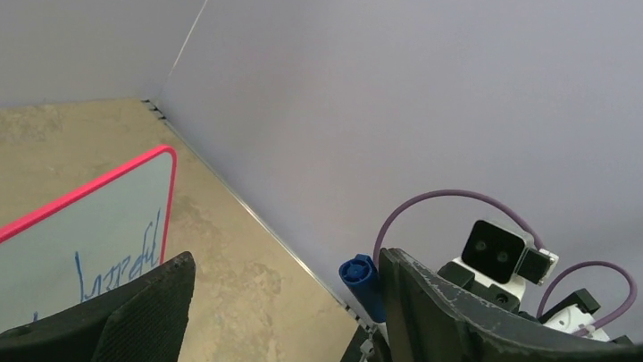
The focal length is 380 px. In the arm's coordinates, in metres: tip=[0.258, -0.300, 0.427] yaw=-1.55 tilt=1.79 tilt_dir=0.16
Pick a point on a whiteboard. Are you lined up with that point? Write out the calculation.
Whiteboard: at (85, 244)
Spot straight below the gripper: below the image
Error right in the image ≈ -0.084 m
Error up in the image ≈ 0.095 m
Image right, in the arm's axes = (cos(yaw), sin(yaw)) = (cos(-1.55), sin(-1.55)) = (0.021, -1.000)
Image up, in the arm's axes = (-sin(yaw), cos(yaw)) = (1.000, 0.021)
Move = error right × image right + error up × image up = -0.084 × (0.021, -1.000) + 0.095 × (1.000, 0.021) = (0.093, 0.086) m
Goal = tip + move = (0.258, -0.300) + (0.093, 0.086) = (0.351, -0.214) m
Length of the move = √(0.093² + 0.086²) = 0.127 m
Lined up (within 0.02 m)? 0.127 ≥ 0.02, so no
